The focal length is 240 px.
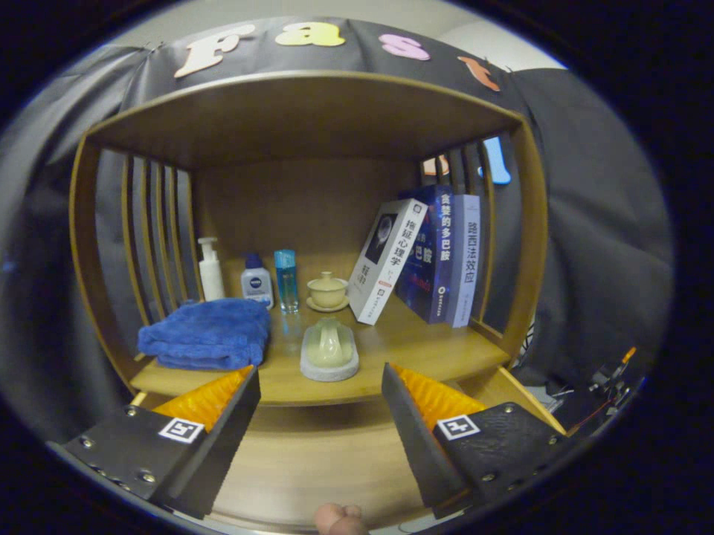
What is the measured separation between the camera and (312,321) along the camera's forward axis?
0.42 metres

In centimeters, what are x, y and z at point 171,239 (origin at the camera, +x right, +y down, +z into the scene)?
(-33.3, -6.4, 34.8)

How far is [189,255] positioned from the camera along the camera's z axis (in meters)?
0.43

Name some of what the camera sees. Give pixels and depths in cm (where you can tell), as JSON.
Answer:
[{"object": "lidded tea cup", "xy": [327, 290], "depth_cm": 44.5}, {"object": "clear blue bottle", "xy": [286, 279]}, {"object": "wooden drawer", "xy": [311, 461]}, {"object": "small blue-capped bottle", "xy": [256, 282], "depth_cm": 44.8}, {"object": "round grey coaster", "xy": [329, 373], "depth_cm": 25.3}, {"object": "white pump bottle", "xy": [210, 269], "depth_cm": 41.9}]

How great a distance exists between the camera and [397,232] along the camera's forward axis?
39.4cm

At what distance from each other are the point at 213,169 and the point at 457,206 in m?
0.50

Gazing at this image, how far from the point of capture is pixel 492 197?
33.0 centimetres

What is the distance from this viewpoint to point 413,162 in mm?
533

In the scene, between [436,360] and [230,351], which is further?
[436,360]

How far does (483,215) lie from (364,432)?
42.2 cm

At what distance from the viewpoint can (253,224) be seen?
492 millimetres

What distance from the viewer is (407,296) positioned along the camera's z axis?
507 millimetres

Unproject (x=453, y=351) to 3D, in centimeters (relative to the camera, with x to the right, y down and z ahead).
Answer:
(14.5, 13.7, 31.9)

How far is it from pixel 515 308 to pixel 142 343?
508 mm

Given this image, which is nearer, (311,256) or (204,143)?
(204,143)

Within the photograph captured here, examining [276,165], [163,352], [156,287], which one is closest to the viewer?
[163,352]

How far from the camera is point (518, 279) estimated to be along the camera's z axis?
28.8 cm

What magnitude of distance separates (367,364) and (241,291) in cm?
36.1
